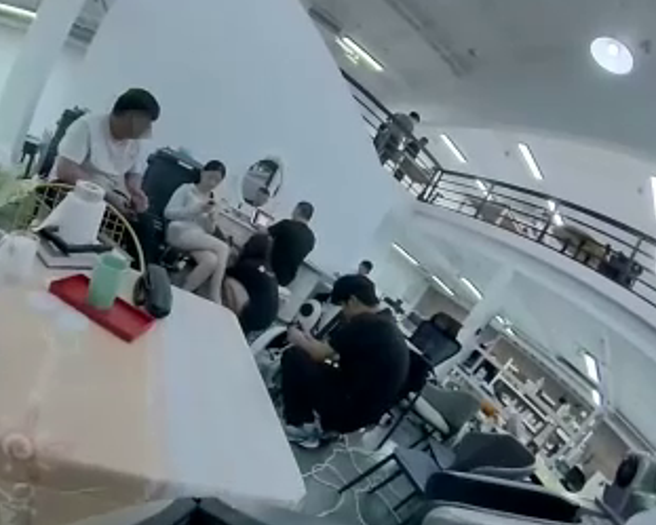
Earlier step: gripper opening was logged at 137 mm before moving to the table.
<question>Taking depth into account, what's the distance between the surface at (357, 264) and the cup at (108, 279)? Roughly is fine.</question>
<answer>~4.3 m.</answer>
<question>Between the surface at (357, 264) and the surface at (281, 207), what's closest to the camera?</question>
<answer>The surface at (281, 207).</answer>
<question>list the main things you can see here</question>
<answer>A table with a green cup on a red tray, several people, chairs, a round mirror, cables on the floor, a balcony with railings and ceiling lights.</answer>
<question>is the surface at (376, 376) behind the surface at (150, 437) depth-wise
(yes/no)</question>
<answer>Yes.</answer>
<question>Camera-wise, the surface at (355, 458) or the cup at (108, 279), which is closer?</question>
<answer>The cup at (108, 279).</answer>
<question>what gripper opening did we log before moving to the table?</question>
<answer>137 mm</answer>
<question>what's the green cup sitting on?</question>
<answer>The green cup is on the red tray.</answer>
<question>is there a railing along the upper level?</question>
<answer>Yes, there is.</answer>
